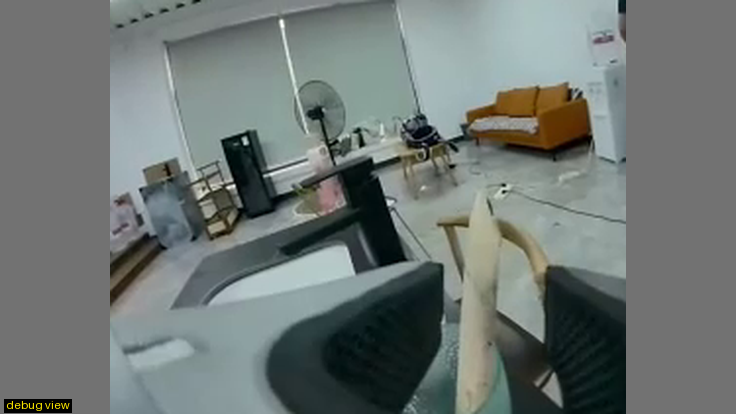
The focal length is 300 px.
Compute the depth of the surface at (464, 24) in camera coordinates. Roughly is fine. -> 4.2 metres
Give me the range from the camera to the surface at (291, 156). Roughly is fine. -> 4.6 metres
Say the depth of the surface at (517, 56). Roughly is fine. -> 3.2 metres
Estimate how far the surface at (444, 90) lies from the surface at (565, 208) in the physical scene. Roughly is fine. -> 3.5 metres
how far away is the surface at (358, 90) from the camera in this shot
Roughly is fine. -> 4.6 metres
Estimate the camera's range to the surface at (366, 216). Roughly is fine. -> 0.4 metres
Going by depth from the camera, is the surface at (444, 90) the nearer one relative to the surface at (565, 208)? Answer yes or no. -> no
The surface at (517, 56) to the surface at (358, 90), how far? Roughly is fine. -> 2.5 metres
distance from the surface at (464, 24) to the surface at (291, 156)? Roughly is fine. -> 3.5 metres
